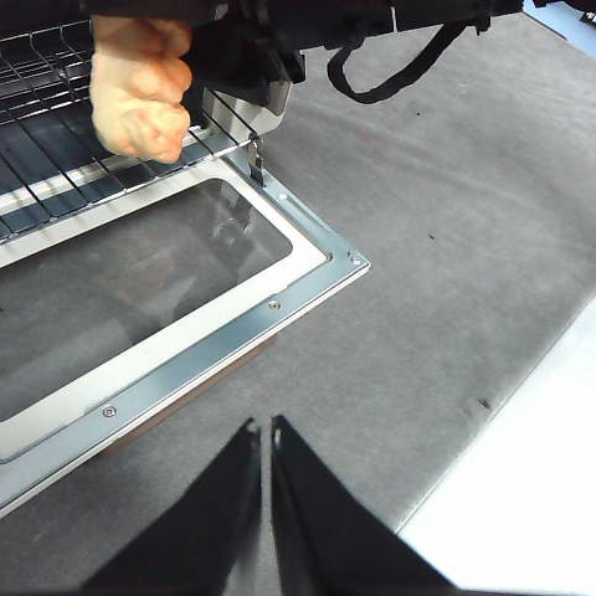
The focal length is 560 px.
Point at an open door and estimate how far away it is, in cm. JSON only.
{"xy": [122, 312], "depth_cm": 38.1}
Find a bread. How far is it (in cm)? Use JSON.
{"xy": [139, 87], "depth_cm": 27.9}
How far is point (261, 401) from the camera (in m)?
0.365
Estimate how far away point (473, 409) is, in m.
0.397
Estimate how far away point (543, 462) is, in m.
0.385
